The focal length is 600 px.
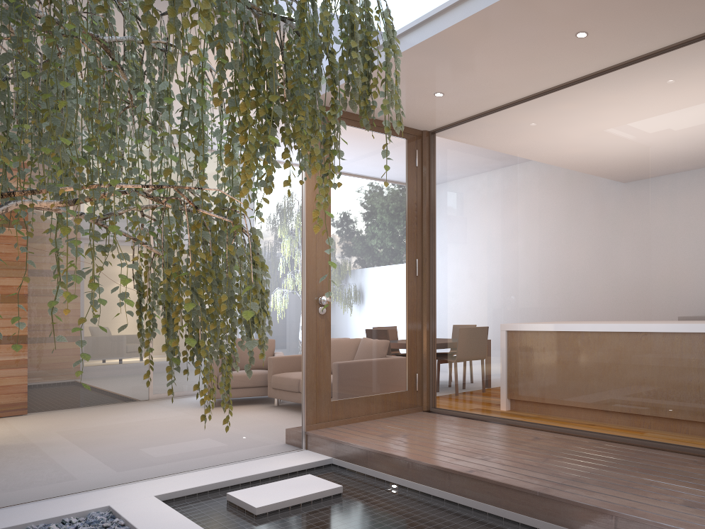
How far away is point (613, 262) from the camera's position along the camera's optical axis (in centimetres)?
361

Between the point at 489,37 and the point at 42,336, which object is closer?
the point at 489,37

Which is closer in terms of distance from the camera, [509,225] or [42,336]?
[42,336]

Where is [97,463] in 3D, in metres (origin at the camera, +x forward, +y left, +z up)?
(3.99, 1.42, -1.18)

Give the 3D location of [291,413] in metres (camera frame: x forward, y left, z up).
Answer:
(4.60, 0.41, -1.09)

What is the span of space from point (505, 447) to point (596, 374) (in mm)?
778

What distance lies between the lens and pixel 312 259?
4762mm

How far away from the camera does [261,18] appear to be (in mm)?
1606

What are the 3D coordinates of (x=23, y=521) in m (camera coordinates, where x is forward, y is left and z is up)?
(3.49, 1.57, -1.30)

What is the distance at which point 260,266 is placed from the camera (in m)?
1.94

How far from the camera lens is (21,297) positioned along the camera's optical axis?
3894 millimetres

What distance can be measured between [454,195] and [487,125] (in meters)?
0.64

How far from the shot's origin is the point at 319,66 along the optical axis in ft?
5.33

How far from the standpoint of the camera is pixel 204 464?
428 centimetres

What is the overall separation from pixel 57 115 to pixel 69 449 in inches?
121

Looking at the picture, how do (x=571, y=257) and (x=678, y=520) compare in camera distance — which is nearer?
(x=678, y=520)

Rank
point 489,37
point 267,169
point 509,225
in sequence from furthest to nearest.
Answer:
point 509,225 → point 489,37 → point 267,169

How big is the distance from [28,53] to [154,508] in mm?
2236

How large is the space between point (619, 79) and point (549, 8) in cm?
90

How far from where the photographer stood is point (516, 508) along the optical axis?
9.06 feet

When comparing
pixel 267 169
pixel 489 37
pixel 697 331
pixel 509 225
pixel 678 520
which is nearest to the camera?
pixel 267 169

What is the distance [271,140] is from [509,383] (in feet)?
11.0

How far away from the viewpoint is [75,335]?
400 cm
